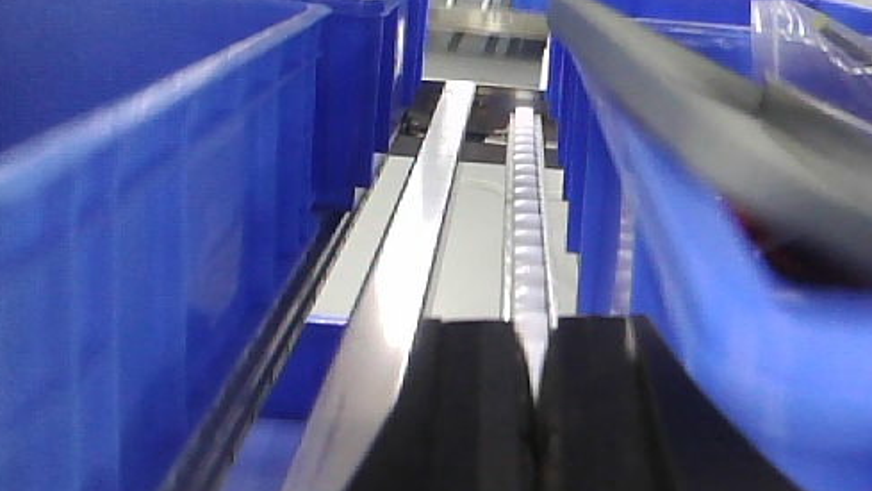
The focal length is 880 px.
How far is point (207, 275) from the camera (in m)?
0.411
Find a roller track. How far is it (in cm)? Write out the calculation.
Pixel: (526, 222)
Edges: (503, 251), (550, 251)
Span in pixels = 550 - 503 = 47 px
Actual span ≈ 3.4 cm
Depth = focal length * actual span / span in pixels = 880 * 3.4 / 47 = 63.7 cm
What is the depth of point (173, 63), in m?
0.614
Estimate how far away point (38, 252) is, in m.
0.252
